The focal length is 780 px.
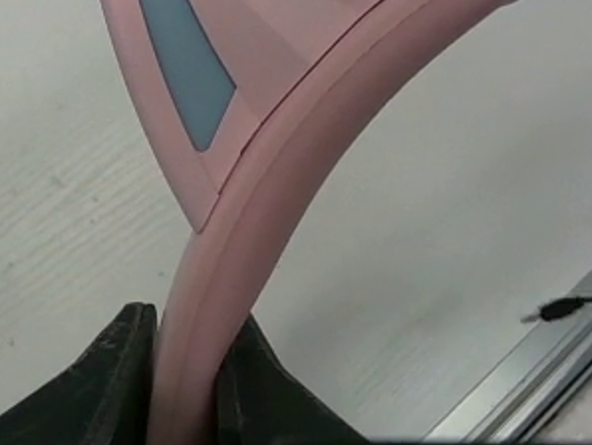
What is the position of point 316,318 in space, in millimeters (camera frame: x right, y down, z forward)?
(9, 47, 382)

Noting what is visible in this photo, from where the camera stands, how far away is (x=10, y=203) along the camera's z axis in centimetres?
35.1

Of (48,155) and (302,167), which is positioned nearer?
(302,167)

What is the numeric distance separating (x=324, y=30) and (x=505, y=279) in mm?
332

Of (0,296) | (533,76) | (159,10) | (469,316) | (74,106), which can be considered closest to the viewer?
(159,10)

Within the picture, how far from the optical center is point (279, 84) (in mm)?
104

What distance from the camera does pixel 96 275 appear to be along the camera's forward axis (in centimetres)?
35.6

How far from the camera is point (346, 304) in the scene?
1.272 ft

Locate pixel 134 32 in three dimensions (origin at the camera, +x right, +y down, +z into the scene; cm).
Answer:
(-2.2, -2.5, 10.2)

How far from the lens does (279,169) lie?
10.2 cm

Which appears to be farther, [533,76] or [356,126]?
[533,76]

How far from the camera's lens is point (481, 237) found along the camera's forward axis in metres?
0.416

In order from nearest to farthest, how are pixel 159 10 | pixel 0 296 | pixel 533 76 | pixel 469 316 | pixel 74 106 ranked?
pixel 159 10 → pixel 0 296 → pixel 74 106 → pixel 469 316 → pixel 533 76

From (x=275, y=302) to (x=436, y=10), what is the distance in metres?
0.283

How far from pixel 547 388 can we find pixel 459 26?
33.9cm

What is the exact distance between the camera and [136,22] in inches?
3.99

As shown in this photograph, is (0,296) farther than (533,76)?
No

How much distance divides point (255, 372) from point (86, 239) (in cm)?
26.9

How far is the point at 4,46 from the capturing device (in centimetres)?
36.5

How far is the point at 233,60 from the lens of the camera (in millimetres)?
103

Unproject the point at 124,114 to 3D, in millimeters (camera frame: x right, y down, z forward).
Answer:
(-85, -53, 375)

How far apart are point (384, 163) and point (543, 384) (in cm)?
13.9

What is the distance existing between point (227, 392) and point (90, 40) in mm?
315
